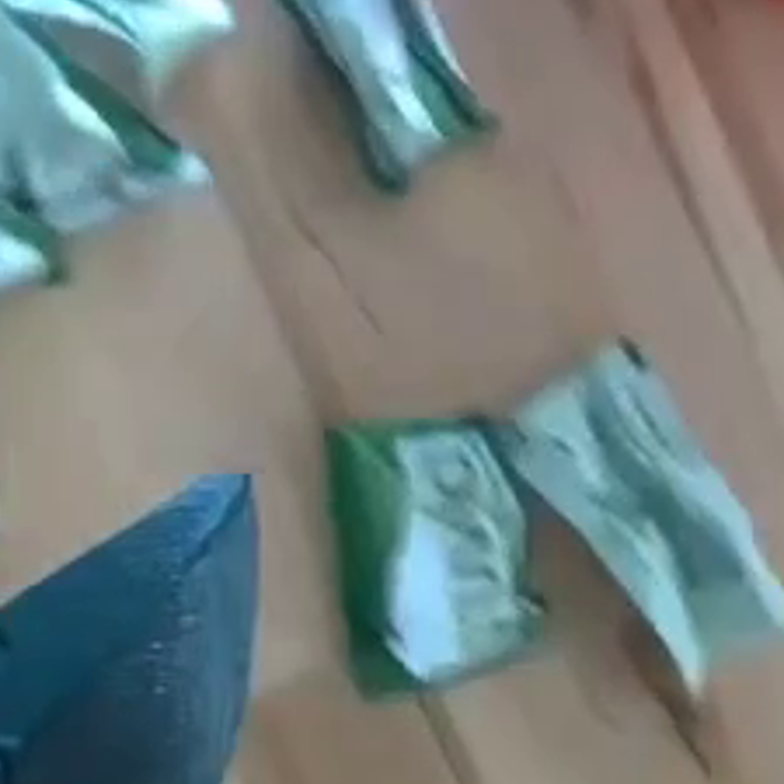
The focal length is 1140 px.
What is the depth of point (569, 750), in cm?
21.3
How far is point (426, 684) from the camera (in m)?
0.21
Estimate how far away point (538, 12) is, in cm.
22.2
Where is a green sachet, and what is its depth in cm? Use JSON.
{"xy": [426, 513], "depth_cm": 20.8}
